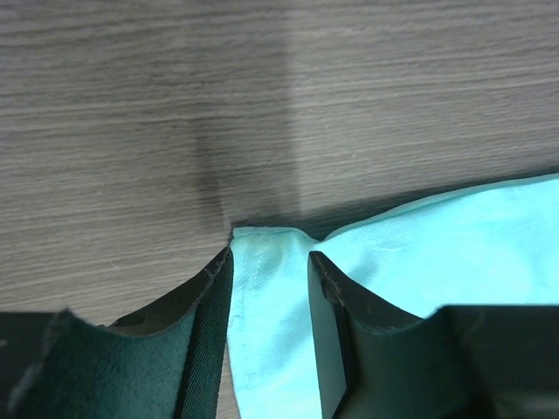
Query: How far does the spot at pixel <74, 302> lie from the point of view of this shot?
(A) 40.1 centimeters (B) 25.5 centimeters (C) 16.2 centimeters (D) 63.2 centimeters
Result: C
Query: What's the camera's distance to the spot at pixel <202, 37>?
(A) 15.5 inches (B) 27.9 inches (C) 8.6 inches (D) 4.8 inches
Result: D
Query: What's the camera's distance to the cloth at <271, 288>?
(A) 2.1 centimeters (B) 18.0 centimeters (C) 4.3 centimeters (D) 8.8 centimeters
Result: B
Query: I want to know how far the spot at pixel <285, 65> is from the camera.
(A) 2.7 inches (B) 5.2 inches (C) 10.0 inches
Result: B
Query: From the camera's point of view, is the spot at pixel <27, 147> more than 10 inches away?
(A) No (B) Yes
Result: A
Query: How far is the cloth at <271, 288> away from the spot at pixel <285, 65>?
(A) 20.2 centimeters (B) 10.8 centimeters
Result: B
